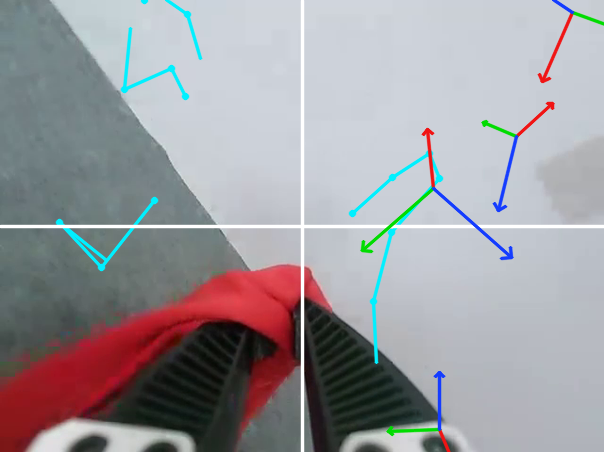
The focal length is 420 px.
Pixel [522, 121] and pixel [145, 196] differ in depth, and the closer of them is pixel [522, 121].
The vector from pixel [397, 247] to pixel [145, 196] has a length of 30.0 cm.
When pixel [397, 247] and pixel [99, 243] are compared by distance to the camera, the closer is pixel [99, 243].
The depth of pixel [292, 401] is 47.7 cm.
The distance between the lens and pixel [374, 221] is 50.2 cm.
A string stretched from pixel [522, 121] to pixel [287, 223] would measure 28.1 cm.
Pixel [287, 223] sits 52.7 cm from the camera.
